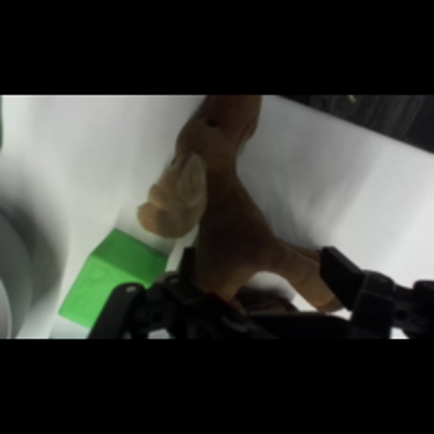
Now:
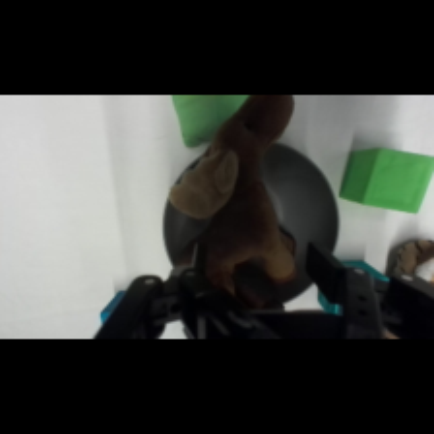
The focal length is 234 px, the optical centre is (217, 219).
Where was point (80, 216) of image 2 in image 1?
out of view
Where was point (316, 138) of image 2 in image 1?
[69, 196]
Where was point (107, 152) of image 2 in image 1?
out of view
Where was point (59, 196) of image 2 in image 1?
out of view
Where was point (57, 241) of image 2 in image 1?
out of view
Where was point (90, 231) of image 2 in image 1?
out of view
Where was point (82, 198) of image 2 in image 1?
out of view
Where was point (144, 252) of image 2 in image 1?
out of view
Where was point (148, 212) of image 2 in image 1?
out of view
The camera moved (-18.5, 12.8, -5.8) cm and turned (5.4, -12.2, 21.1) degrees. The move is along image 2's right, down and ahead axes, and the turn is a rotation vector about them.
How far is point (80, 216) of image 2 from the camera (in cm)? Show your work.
Same point in image 1: out of view, so can't triangulate
Depth ≈ 29.8 cm
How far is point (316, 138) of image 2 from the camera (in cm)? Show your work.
Same point in image 1: (69, 196)
Lens distortion: small
Corrected for the turn = (69, 196) rotated by (-5.4, 12.2, -21.1) degrees = (135, 260)
Parallax in x = 135 − 316 = -181 px
Pixels from centre = 135 − 217 = -82 px
Depth = (focal length × move right − pixels from centre × move ahead) / parallax = (234 × (-18.5) − (-82) × (-5.8)) / (-181) = (-4329 − 475.6) / (-181) = -4804.6 / (-181) = 26.5 cm
